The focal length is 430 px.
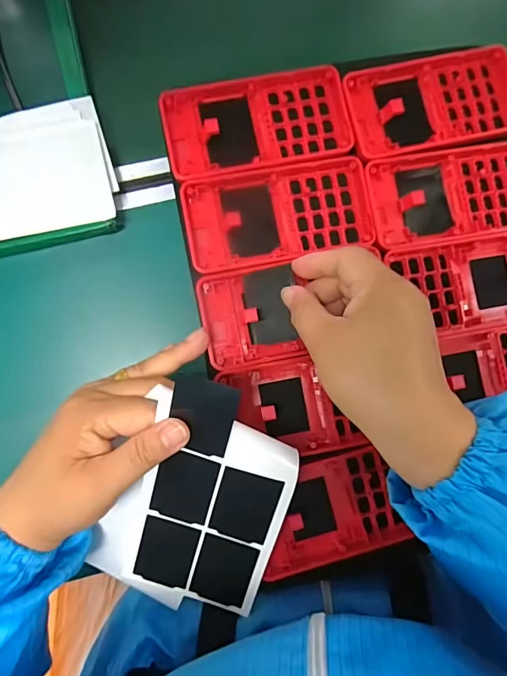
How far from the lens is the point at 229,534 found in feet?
0.835

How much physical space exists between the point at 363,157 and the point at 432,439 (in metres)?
0.192

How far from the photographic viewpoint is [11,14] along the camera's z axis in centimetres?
37.8

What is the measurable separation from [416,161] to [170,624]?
0.348 meters

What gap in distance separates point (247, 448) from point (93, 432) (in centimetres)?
8.2

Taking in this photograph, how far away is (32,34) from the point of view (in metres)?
0.383

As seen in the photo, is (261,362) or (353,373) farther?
(261,362)

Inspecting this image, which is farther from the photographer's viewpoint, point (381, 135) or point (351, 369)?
point (381, 135)

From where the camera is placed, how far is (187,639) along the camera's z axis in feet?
0.894

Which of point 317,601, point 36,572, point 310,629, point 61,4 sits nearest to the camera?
point 310,629

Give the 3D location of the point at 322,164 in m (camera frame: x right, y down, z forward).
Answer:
(0.047, -0.118, 0.294)

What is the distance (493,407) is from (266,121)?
0.230 m

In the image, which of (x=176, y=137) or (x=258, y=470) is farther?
(x=176, y=137)

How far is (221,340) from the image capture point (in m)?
0.280

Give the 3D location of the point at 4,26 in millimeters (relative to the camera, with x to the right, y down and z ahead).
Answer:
(-218, -272, 376)

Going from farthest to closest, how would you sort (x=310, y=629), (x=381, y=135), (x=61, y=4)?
(x=61, y=4) > (x=381, y=135) > (x=310, y=629)

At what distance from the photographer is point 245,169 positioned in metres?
0.286

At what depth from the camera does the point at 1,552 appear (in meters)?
0.221

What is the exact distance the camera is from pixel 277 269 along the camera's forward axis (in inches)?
11.22

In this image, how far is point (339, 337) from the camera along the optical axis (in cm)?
21.9

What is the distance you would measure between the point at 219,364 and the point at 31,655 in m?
0.197

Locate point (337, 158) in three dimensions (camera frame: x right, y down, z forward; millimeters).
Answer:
(58, -123, 294)

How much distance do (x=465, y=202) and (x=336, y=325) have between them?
15.9 cm
